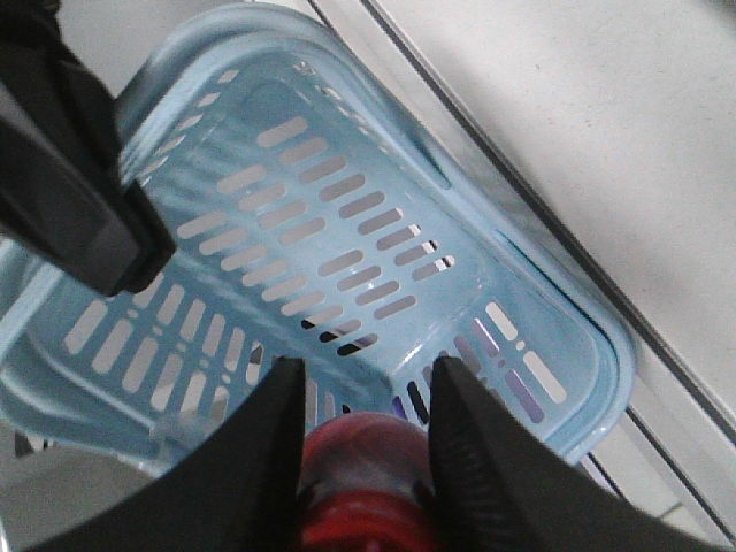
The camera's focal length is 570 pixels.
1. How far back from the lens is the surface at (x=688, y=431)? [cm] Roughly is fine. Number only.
26
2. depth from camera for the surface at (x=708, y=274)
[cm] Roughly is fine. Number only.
28
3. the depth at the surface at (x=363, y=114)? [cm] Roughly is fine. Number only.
21
